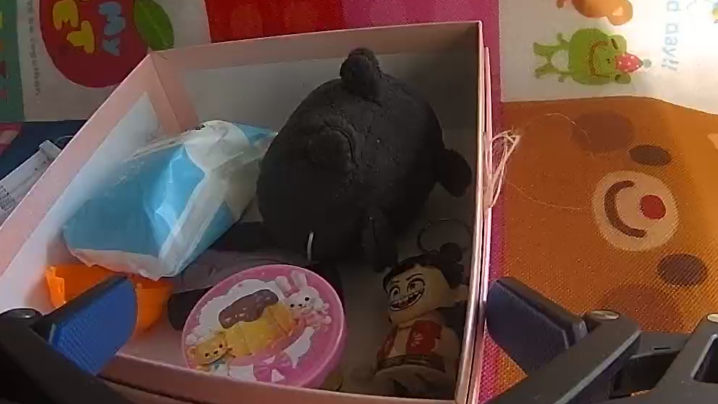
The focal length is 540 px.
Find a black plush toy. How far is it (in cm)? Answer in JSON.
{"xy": [356, 160], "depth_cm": 19.5}
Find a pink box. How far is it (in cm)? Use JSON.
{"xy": [255, 82], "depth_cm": 30.4}
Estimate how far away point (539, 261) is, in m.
0.210
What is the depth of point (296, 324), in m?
0.147
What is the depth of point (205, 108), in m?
0.319
